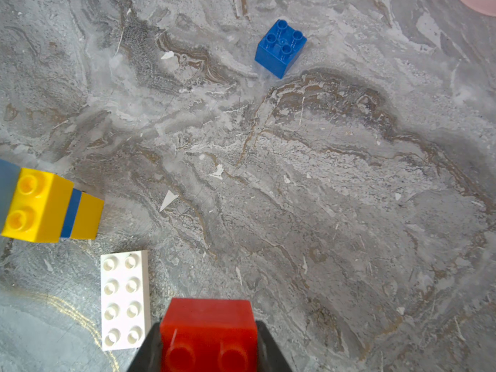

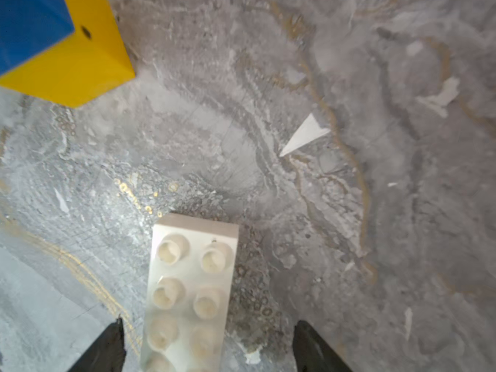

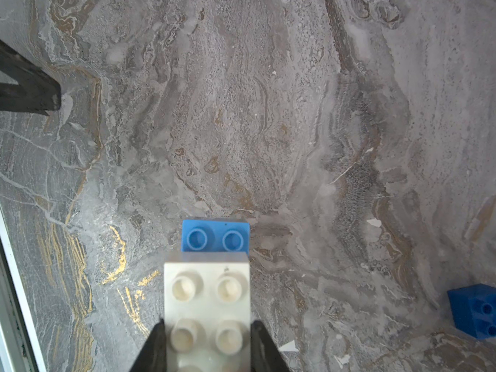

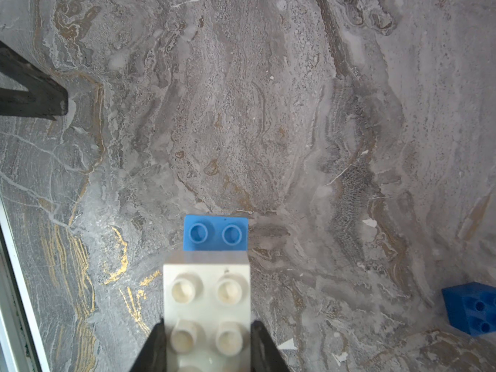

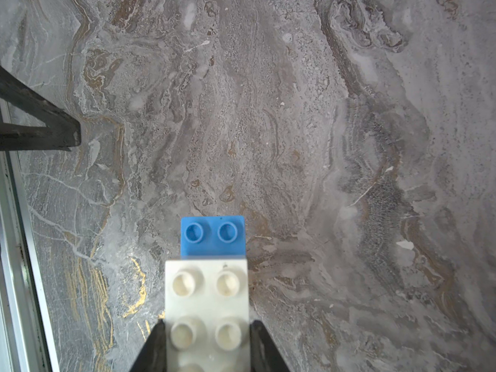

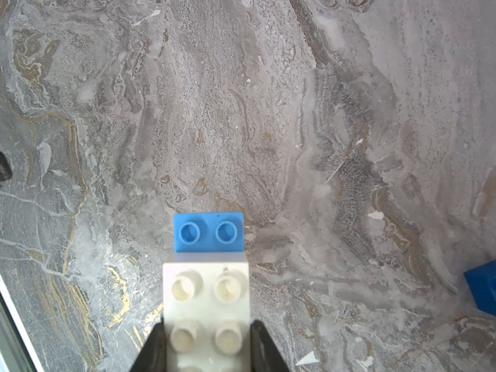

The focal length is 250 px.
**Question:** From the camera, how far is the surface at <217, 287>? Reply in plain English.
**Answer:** It's 0.086 meters away.

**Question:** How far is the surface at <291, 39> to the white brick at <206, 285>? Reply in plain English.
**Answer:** About 0.226 meters.

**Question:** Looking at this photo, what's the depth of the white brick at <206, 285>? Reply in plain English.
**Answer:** 0.087 meters, roughly.

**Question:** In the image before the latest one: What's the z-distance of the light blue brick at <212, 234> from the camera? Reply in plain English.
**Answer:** It's about 0.109 meters away.

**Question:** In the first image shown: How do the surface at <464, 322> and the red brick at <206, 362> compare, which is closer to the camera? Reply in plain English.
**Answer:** The red brick at <206, 362>, by the look of it.

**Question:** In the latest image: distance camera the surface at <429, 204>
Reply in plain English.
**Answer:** Around 0.242 meters.

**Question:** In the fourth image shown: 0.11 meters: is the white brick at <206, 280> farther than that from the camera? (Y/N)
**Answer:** N

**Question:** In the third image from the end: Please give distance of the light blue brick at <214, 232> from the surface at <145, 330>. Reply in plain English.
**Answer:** It comes to 0.175 meters.

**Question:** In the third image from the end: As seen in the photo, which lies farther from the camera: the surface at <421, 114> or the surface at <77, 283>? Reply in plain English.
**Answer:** The surface at <421, 114>, it's more distant.

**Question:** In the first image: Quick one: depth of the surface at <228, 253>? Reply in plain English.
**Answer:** 0.207 meters or so.

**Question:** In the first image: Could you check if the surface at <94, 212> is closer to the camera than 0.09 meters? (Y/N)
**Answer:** N

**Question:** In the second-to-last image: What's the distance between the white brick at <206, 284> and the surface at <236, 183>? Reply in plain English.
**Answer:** Just about 0.156 meters.

